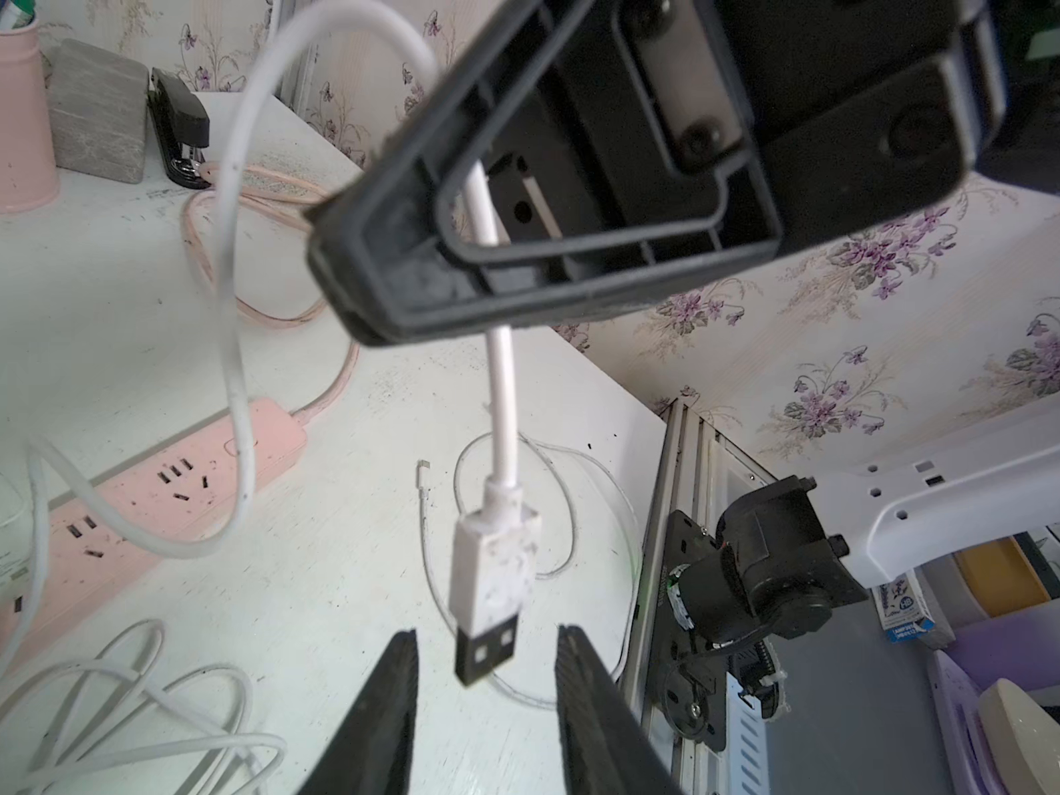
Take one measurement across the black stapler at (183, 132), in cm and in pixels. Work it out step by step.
Real size ≈ 12.4 cm
Endpoints: (168, 72), (198, 189)
Size in pixels = √((198 - 168)² + (189 - 72)²) = 121 px
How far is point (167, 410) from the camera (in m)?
0.30
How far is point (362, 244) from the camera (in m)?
0.05
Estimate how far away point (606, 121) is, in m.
0.08
